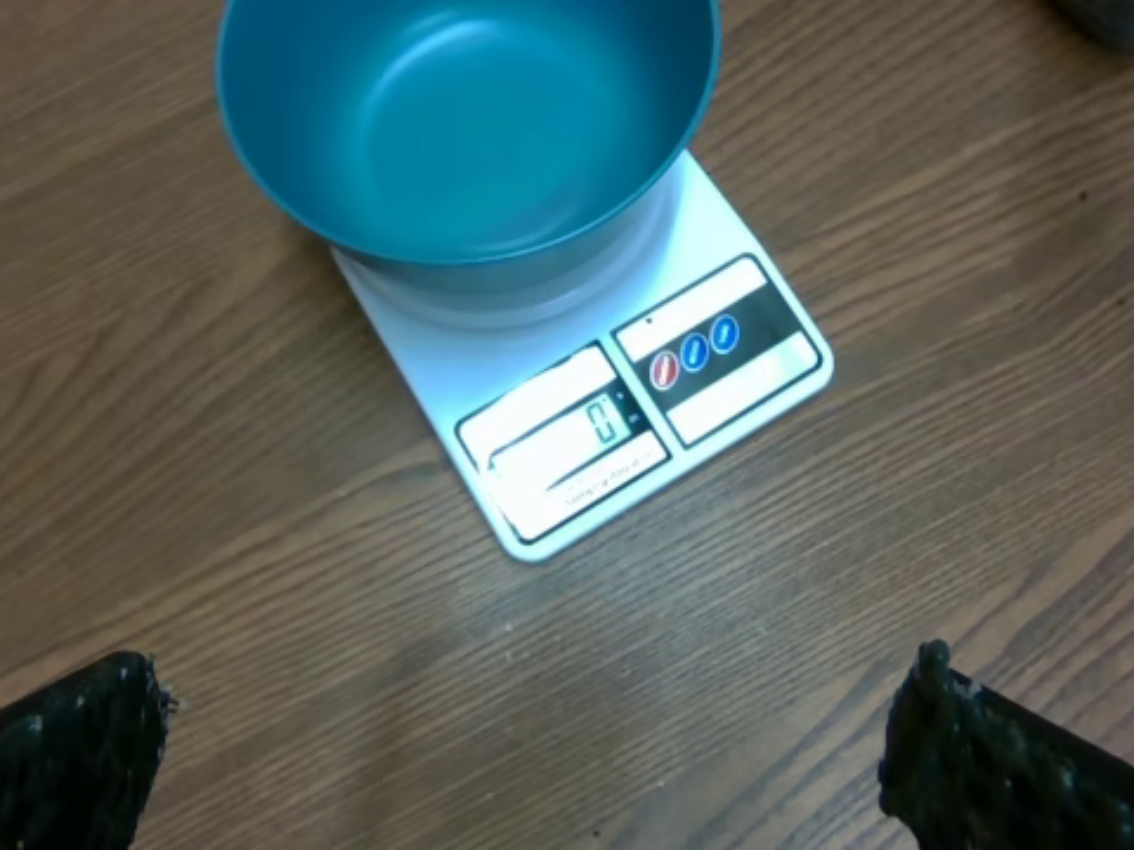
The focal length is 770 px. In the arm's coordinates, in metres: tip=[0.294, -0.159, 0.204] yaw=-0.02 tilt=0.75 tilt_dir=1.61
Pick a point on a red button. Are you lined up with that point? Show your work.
Red button: at (662, 367)
Where the gripper would land if it went straight down: (562, 670)
Offset right in the picture ≈ 0.041 m
Offset up in the picture ≈ 0.116 m
Picture right, in the arm's axes = (cos(yaw), sin(yaw)) = (cos(-0.02), sin(-0.02)) = (1.000, -0.020)
Picture up, in the arm's axes = (-sin(yaw), cos(yaw)) = (0.020, 1.000)
Move = offset right × picture right + offset up × picture up = 0.041 × (1.000, -0.020) + 0.116 × (0.020, 1.000) = (0.043, 0.115) m
New position = tip + move = (0.294, -0.159) + (0.043, 0.115) = (0.337, -0.044) m
Length of the move = √(0.043² + 0.115²) = 0.123 m
Lined up (within 0.02 m)? 0.123 ≥ 0.02, so no
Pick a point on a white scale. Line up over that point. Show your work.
White scale: at (594, 378)
Where the gripper would land if it went straight down: (562, 670)
Offset right in the picture ≈ 0.014 m
Offset up in the picture ≈ 0.110 m
Picture right, in the arm's axes = (cos(yaw), sin(yaw)) = (cos(-0.02), sin(-0.02)) = (1.000, -0.020)
Picture up, in the arm's axes = (-sin(yaw), cos(yaw)) = (0.020, 1.000)
Move = offset right × picture right + offset up × picture up = 0.014 × (1.000, -0.020) + 0.110 × (0.020, 1.000) = (0.016, 0.110) m
New position = tip + move = (0.294, -0.159) + (0.016, 0.110) = (0.310, -0.049) m
Length of the move = √(0.016² + 0.110²) = 0.111 m
Already lined up (within 0.02 m)? 0.111 ≥ 0.02, so no
